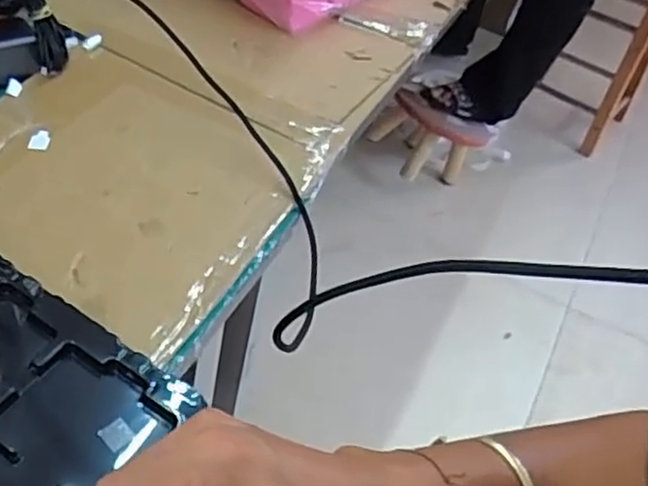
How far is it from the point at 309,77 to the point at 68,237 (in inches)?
13.41

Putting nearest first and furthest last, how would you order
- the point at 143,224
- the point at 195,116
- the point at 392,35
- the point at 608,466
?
the point at 608,466
the point at 143,224
the point at 195,116
the point at 392,35

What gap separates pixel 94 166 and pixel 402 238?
1225 millimetres

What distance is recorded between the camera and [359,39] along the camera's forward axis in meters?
0.838

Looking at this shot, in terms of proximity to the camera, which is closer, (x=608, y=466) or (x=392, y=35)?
(x=608, y=466)

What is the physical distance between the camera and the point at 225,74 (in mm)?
729

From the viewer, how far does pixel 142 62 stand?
28.94 inches

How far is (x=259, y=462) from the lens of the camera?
0.975 ft

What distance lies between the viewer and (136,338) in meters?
0.506

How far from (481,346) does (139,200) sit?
3.566 feet

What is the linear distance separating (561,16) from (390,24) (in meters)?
0.918

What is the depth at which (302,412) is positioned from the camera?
1432mm

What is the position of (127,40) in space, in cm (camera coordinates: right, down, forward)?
(-22.2, -22.9, 74.6)

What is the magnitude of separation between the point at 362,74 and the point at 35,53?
357mm

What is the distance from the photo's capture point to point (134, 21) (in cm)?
75.5

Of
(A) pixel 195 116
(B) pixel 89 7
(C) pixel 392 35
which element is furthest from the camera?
(C) pixel 392 35

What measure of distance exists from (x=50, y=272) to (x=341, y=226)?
122.0cm

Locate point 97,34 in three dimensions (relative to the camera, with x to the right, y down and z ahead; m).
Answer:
(-0.252, -0.234, 0.733)

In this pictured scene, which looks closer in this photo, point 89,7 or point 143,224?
point 143,224

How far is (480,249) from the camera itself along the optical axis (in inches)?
74.35

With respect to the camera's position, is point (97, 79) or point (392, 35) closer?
point (97, 79)

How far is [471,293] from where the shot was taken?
1.584 meters

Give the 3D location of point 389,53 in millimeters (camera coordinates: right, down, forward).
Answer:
(70, -221, 829)
